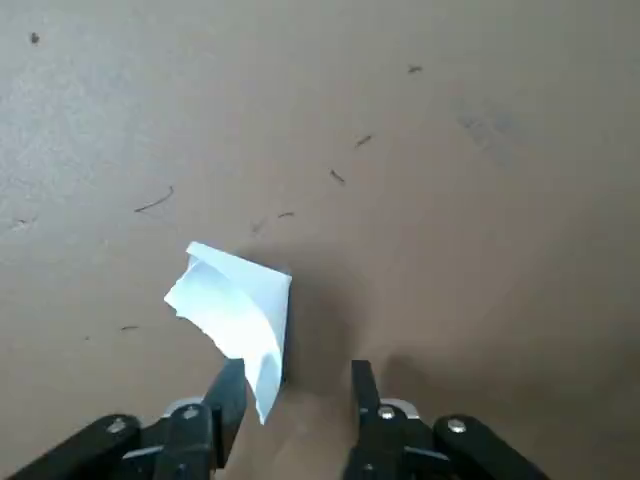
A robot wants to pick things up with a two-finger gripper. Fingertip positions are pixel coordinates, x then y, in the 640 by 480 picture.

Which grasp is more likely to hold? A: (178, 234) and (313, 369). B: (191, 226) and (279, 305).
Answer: A

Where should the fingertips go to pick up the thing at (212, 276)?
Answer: [[198, 225], [303, 394]]

